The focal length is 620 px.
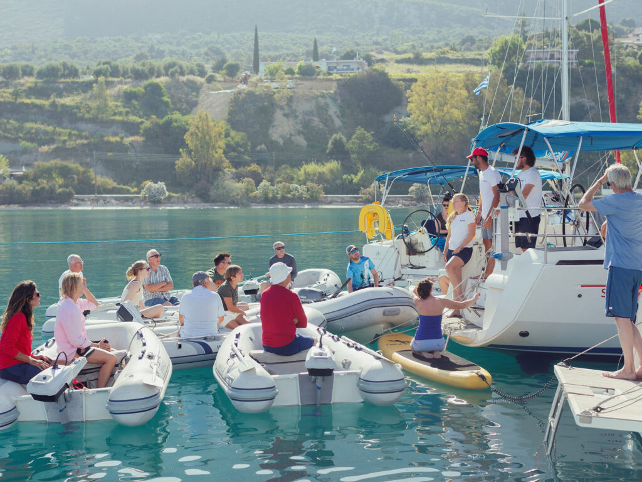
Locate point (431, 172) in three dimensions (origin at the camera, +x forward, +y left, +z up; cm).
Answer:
(1398, -249, 153)

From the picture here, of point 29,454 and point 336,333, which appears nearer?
point 29,454

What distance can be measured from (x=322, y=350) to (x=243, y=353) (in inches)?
40.3

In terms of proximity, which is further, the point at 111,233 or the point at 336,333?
the point at 111,233

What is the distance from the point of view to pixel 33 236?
105 ft

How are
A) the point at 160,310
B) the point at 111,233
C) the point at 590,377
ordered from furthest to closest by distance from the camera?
the point at 111,233
the point at 160,310
the point at 590,377

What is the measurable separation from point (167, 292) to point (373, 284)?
3.70m

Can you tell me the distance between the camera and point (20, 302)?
19.5ft

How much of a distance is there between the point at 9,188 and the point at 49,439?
6903 cm

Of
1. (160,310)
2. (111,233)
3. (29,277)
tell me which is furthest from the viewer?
(111,233)

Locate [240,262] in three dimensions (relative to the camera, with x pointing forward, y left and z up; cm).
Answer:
(2281, 296, -77)

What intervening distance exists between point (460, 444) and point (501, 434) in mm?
500

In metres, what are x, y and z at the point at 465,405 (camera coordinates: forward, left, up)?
(6.87, -1.60, -1.82)

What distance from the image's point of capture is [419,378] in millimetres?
7855

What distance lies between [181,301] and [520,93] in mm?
75709

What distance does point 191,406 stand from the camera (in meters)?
7.04

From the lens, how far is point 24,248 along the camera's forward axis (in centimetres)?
2731

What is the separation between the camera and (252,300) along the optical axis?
12.3 meters

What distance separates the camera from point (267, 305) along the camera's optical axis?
22.9 ft

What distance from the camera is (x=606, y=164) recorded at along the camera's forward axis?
1612 cm

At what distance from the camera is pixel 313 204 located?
71.8 metres

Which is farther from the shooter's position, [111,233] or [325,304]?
[111,233]

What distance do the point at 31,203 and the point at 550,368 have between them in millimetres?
68769
